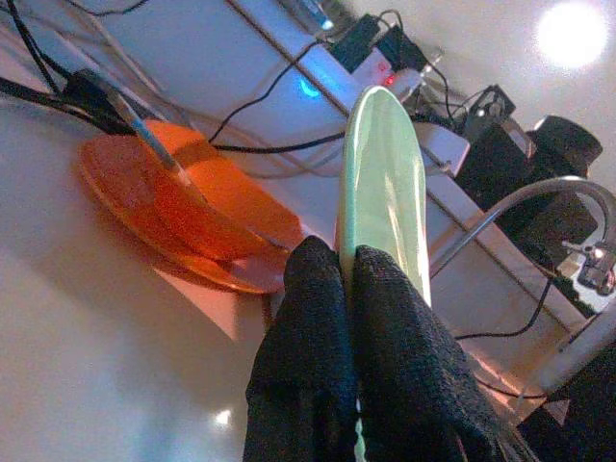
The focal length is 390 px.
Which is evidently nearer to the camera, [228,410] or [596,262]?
[228,410]

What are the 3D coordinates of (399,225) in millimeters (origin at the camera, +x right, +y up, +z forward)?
(47, 5, 203)

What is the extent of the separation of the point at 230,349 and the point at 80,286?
10.3cm

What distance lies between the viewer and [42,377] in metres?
0.163

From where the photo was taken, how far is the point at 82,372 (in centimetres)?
17.7

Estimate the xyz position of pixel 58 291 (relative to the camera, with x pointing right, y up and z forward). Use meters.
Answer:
(-0.132, -0.029, 0.203)

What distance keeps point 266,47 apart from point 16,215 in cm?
36.3

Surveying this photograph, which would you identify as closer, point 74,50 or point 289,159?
point 74,50

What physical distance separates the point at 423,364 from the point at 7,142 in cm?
32.7

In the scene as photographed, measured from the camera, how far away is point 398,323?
2.63 inches

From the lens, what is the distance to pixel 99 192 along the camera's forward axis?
0.272 metres

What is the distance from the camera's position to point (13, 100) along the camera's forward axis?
0.326 metres

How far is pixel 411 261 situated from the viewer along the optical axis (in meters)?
0.212

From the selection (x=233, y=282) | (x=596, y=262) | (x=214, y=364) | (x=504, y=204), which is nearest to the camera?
(x=214, y=364)

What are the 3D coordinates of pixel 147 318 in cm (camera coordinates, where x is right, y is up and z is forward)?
(-9.8, -5.0, 23.4)

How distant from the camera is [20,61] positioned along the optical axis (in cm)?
39.2

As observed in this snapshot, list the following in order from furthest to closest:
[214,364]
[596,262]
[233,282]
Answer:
[596,262], [233,282], [214,364]

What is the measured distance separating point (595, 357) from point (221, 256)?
590 millimetres

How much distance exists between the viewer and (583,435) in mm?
532

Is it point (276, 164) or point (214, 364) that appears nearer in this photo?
point (214, 364)

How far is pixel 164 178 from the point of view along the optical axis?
0.282 metres

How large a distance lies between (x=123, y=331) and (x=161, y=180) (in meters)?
0.119

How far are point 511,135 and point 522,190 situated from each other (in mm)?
199
